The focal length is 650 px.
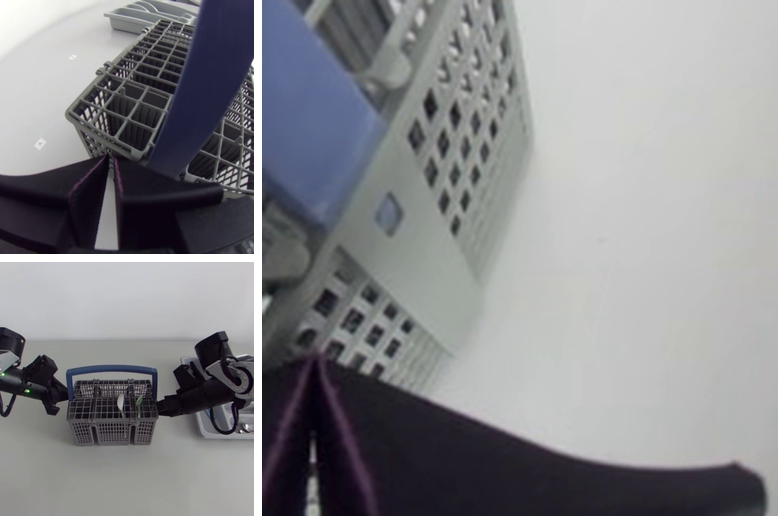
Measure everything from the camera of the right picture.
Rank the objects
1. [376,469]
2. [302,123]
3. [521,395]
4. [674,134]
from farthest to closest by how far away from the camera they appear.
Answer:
[674,134]
[521,395]
[302,123]
[376,469]

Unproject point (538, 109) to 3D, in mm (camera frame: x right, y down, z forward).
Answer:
(8, -53, 228)

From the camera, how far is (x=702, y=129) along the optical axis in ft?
0.716

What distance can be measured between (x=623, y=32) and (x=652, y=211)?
2.85 inches

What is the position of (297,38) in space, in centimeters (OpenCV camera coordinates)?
(-3.0, -3.1, 8.2)

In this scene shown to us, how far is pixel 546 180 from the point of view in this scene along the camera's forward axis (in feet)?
0.718

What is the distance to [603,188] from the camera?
21.5cm

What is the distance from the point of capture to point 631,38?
0.765 feet

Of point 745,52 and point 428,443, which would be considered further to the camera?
point 745,52

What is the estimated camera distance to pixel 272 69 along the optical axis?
0.263 feet

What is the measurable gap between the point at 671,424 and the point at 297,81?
0.493ft

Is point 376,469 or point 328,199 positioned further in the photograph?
point 328,199

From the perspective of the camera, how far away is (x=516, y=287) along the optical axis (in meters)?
0.208

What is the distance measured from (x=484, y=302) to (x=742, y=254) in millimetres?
86

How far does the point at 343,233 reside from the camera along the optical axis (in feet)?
0.341

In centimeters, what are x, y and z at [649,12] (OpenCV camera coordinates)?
(5.5, -9.2, 23.6)

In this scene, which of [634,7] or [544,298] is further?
[634,7]

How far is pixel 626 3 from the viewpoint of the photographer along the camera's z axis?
23.9 centimetres

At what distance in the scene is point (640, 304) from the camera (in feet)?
0.662

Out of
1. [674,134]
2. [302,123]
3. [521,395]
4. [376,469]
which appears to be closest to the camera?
[376,469]

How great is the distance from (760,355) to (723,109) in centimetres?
8.5

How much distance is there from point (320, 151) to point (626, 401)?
132 mm

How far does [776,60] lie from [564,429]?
0.151m
